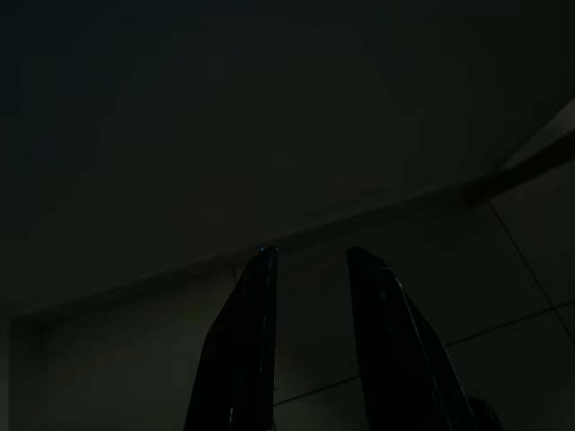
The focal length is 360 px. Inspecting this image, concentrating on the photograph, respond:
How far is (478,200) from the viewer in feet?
2.71

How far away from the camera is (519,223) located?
2.655 ft

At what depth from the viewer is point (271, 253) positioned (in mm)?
97

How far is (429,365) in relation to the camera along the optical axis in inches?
2.56

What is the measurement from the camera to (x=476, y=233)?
79.9cm

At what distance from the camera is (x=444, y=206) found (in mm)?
827

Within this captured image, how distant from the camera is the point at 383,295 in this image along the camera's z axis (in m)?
0.08
